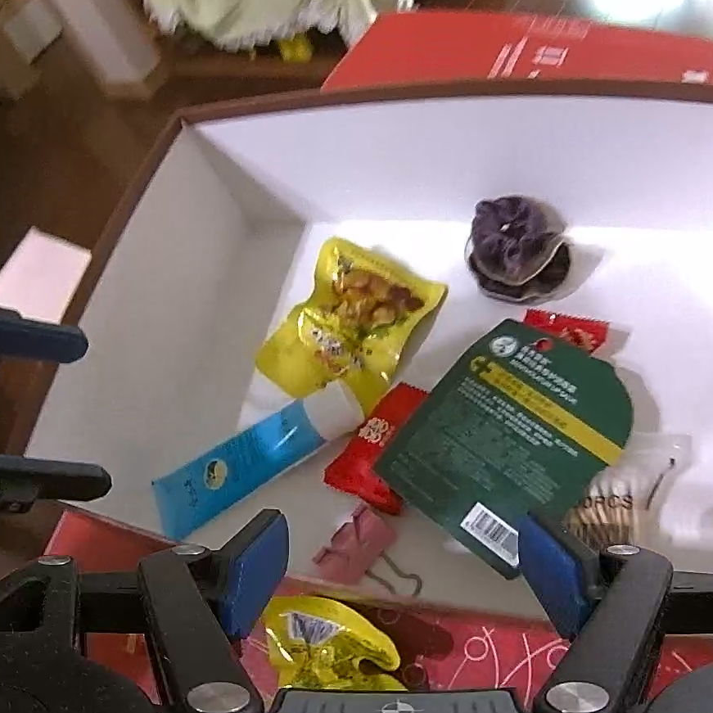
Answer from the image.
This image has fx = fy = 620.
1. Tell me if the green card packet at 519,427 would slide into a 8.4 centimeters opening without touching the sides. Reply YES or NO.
NO.
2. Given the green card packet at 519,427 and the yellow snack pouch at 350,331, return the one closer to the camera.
green card packet
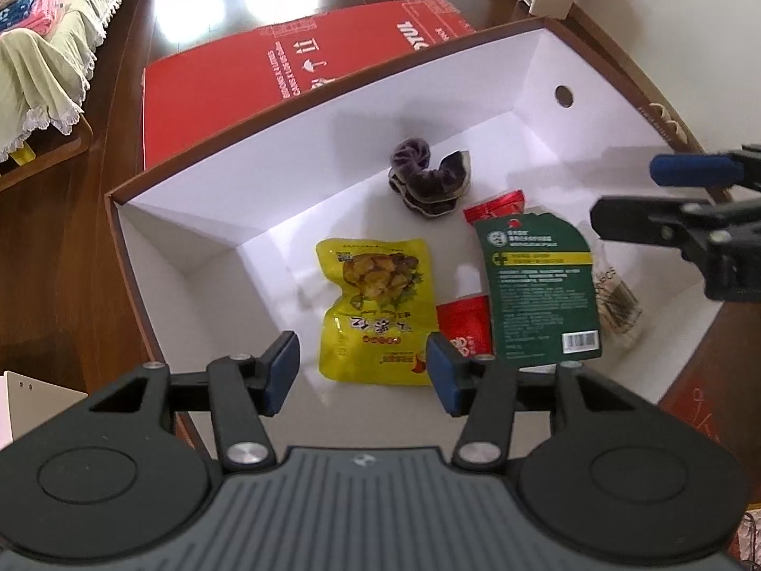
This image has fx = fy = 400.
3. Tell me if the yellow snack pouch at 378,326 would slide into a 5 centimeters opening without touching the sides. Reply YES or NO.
NO.
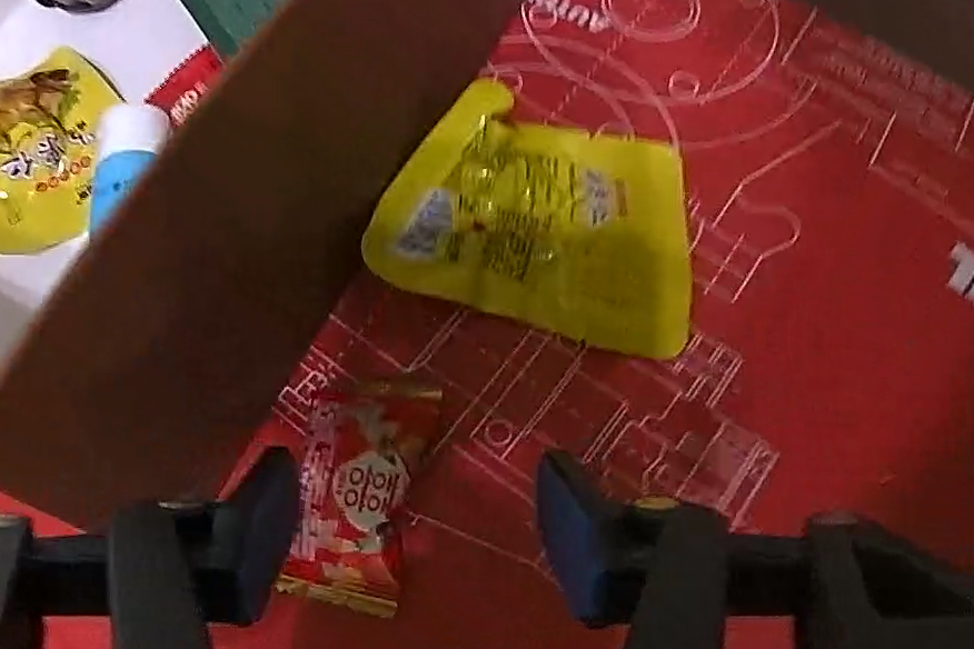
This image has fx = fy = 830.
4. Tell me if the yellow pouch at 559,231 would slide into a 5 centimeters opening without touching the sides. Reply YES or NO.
NO.
